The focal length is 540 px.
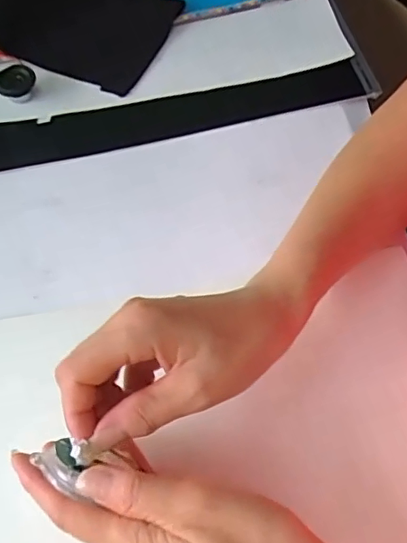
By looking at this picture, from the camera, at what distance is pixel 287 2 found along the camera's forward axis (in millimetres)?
535

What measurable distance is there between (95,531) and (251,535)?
0.250 feet

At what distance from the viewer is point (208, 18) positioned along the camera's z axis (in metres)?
0.532

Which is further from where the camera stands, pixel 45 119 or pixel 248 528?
pixel 45 119

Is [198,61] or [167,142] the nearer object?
[167,142]

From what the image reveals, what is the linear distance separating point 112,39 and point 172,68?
102 millimetres

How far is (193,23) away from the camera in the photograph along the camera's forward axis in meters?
0.529

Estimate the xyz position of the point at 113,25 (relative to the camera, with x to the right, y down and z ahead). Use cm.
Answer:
(-9.1, -24.8, 56.2)

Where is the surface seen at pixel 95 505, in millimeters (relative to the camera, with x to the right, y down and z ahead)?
(-52, 113, 257)

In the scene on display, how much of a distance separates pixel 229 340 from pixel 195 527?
89 mm

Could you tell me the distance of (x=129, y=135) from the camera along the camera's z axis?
18.04 inches

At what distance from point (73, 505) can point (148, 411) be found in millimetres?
58

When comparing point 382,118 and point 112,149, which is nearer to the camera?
point 382,118

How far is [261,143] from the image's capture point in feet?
1.566

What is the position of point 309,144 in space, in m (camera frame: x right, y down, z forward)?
(0.095, -0.113, 0.486)

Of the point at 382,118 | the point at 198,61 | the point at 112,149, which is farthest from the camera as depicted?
the point at 198,61

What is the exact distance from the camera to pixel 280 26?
0.554 meters

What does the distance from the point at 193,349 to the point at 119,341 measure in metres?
0.036

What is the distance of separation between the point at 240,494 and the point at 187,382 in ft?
0.191

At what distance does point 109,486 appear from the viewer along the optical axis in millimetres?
254

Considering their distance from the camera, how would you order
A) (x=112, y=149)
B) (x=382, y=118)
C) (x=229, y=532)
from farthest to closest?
(x=112, y=149), (x=382, y=118), (x=229, y=532)

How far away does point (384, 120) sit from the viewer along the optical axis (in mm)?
390

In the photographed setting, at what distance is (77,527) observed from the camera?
0.256m
